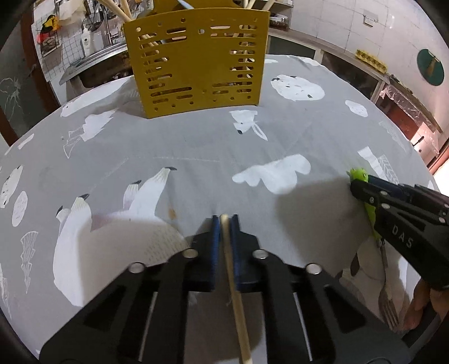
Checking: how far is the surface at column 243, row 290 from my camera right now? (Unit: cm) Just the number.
7

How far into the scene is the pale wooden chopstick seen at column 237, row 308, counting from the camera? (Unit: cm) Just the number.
9

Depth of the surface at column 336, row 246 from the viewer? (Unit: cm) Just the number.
11

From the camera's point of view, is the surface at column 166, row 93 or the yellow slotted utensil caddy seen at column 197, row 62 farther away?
surface at column 166, row 93

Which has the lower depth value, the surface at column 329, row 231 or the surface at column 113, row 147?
surface at column 329, row 231

